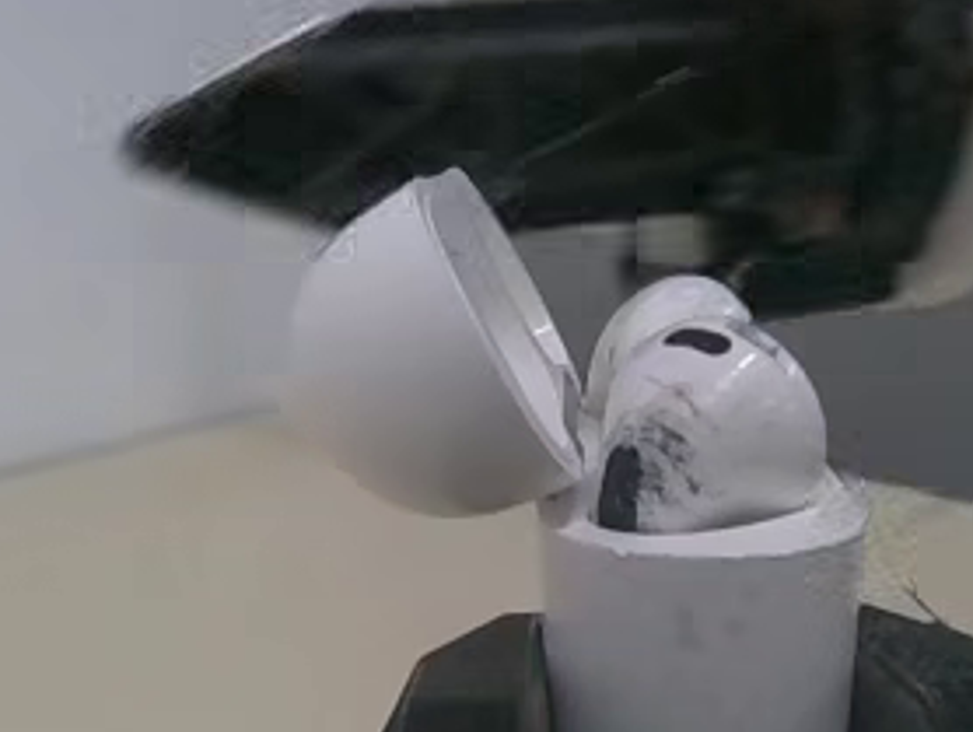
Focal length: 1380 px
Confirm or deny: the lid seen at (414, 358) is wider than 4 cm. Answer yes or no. No.
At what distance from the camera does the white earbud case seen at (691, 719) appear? 82 mm, roughly.
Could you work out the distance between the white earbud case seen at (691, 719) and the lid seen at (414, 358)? I'd say 27 mm.
